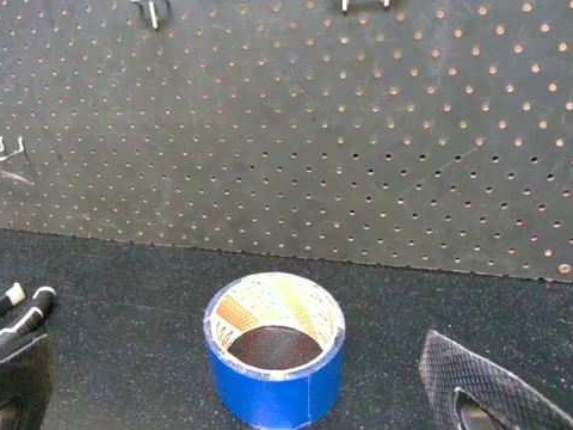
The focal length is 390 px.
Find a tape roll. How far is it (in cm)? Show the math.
Position in the image: (279, 399)
Endpoints: (209, 350), (343, 350)
Apparent size = 343 - 209 = 134 px
Physical size ≈ 8.0 cm
Distance = focal length * physical size / apparent size = 390 * 8.0 / 134 = 23.3 cm
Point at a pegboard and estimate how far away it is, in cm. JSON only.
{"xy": [393, 136], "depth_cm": 31.9}
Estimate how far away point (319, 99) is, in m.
0.32
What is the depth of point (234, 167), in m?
0.37
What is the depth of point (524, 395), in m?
0.07
